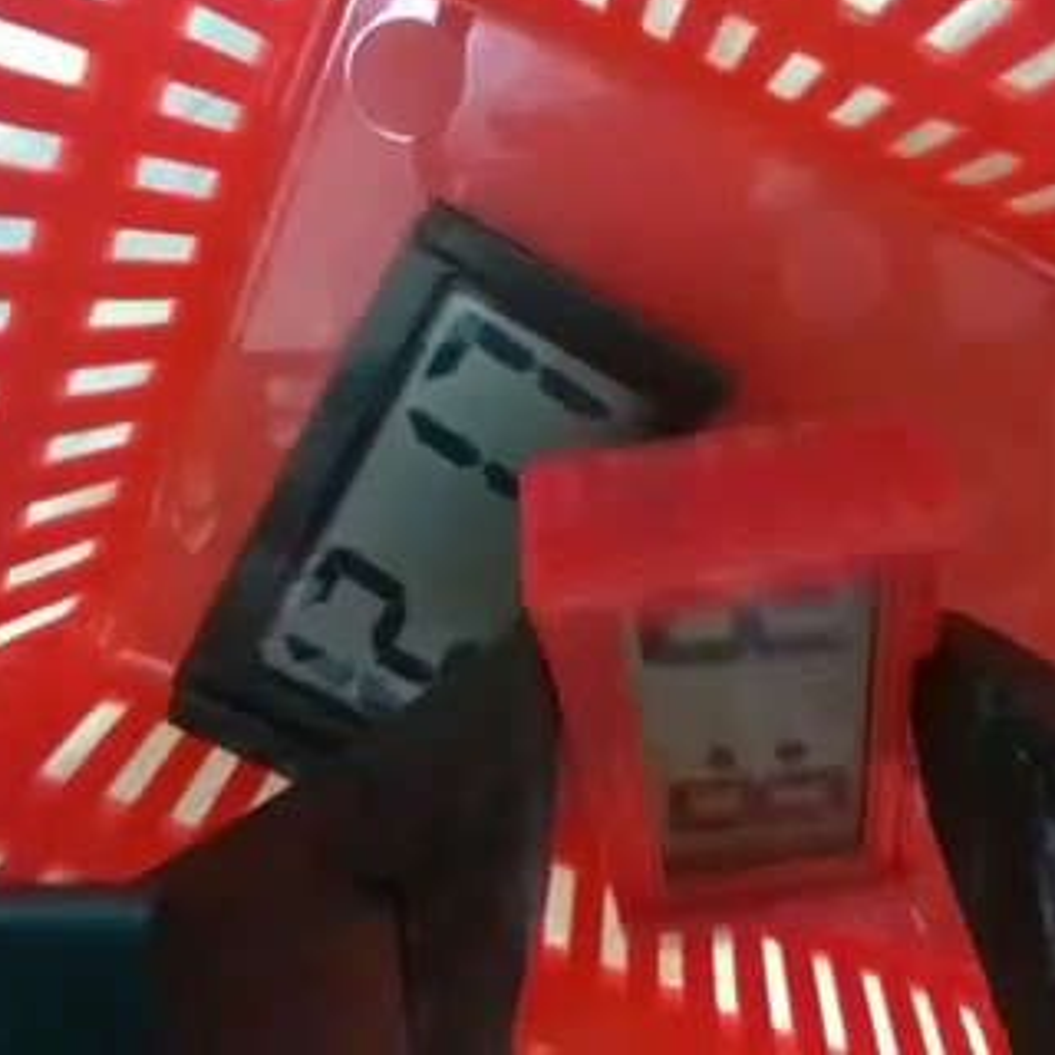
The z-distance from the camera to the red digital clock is 0.086 m.
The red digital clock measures 0.032 m across.
